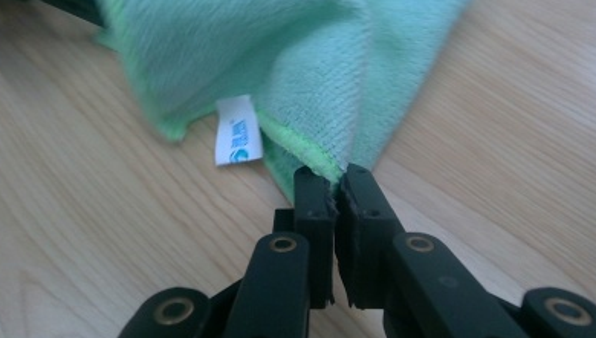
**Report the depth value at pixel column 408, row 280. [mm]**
60

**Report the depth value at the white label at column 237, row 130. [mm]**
133

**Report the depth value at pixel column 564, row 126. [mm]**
133

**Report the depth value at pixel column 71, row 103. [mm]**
166

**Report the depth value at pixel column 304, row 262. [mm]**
64

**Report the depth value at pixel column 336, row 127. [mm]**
100

